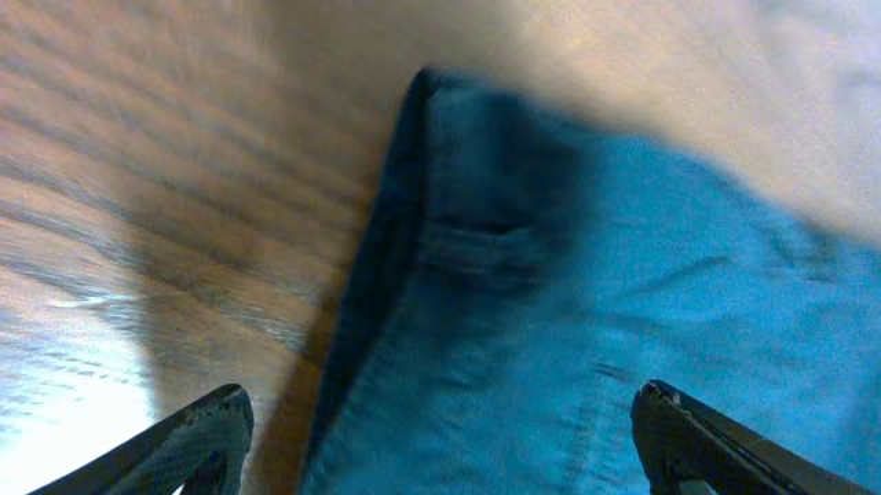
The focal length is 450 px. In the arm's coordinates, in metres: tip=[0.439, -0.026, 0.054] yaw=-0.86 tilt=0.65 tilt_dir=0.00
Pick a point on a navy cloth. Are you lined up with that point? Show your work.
Navy cloth: pixel (576, 270)
Going straight down, the gripper lands at: (358, 350)
Offset right in the picture ≈ 0.094 m
Offset up in the picture ≈ 0.028 m
Picture right, in the arm's axes = (cos(yaw), sin(yaw)) = (cos(-0.86), sin(-0.86)) = (0.652, -0.758)
Picture up, in the arm's axes = (-sin(yaw), cos(yaw)) = (0.758, 0.652)
Move = offset right × picture right + offset up × picture up = 0.094 × (0.652, -0.758) + 0.028 × (0.758, 0.652) = (0.083, -0.053) m
Target = tip + move = (0.439, -0.026) + (0.083, -0.053) = (0.522, -0.079) m
Distance to move = √(0.083² + (-0.053)²) = 0.098 m
Lined up (within 0.02 m)? 0.098 ≥ 0.02, so no
